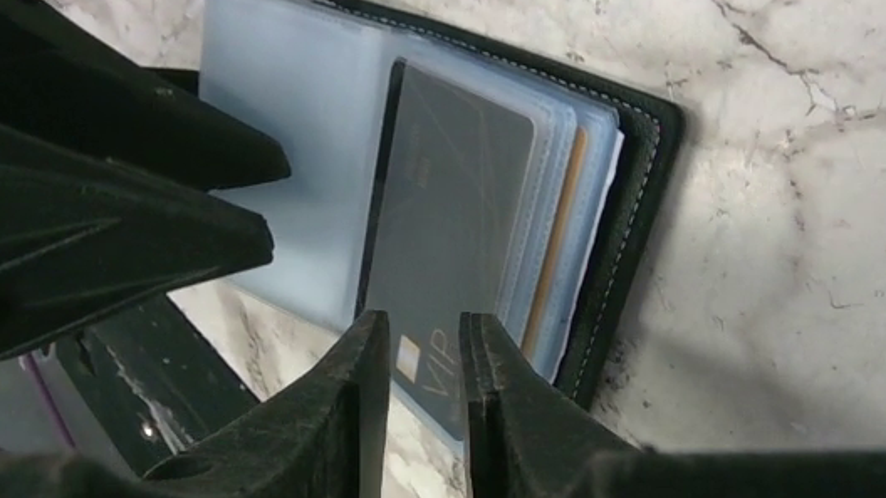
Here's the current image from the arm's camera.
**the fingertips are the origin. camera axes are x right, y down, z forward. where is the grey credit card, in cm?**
(0.4, -2.6, 2.9)

